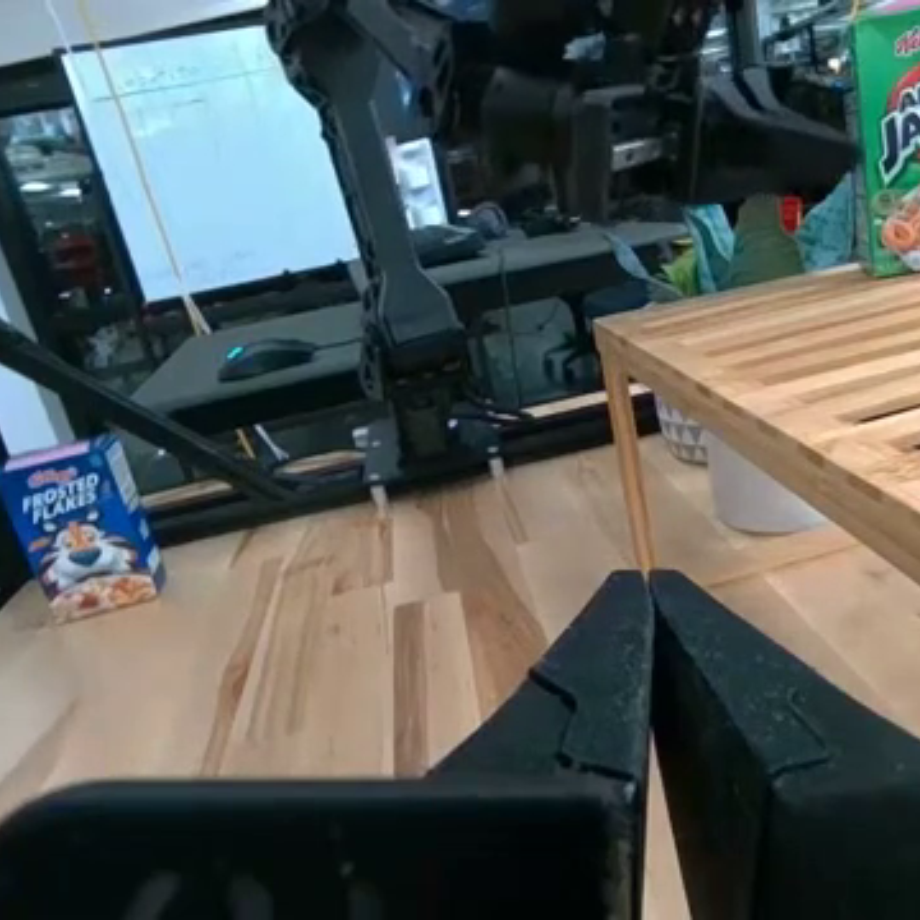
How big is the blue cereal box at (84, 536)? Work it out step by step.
Real size ≈ 12.6 cm
Opposite edges: (53, 449), (111, 610)
Size in the image = sqrt((111 - 53)^2 + (610 - 449)^2) = 171 px
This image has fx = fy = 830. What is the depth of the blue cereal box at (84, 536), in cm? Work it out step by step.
Distance = focal length * real size / size in the image = 830 * 12.6 / 171 = 61.2 cm
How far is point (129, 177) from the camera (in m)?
3.322
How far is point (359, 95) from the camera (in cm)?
66.3
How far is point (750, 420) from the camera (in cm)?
25.6
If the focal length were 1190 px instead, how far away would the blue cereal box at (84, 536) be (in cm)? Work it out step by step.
Distance = focal length * real size / size in the image = 1190 * 12.6 / 171 = 87.7 cm
